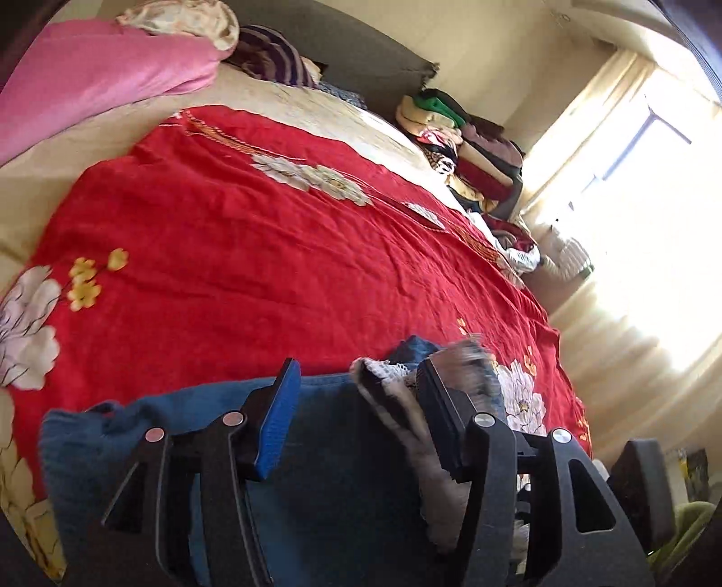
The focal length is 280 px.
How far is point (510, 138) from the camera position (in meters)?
1.80

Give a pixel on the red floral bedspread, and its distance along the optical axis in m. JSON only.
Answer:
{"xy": [225, 270], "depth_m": 0.206}

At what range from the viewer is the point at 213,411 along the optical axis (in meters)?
0.12

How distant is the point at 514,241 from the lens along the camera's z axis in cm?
152.6

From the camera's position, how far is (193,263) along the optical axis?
0.631ft

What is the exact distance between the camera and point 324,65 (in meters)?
1.34

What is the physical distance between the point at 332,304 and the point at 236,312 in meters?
0.09

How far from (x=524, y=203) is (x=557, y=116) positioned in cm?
100.9

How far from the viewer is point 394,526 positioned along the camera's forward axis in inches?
5.23

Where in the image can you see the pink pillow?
[90, 76]

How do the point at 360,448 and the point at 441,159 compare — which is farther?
the point at 441,159

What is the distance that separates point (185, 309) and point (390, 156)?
86.7 cm

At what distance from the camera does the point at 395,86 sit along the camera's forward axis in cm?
153.9

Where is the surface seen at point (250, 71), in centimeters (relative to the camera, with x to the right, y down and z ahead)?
(-50.3, -105.0, 88.7)

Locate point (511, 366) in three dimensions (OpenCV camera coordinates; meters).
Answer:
(0.224, 0.101, 0.356)

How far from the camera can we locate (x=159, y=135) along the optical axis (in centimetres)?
25.5

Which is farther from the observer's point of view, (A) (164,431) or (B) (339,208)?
(B) (339,208)

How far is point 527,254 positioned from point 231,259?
1.69 metres

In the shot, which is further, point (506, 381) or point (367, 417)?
point (506, 381)
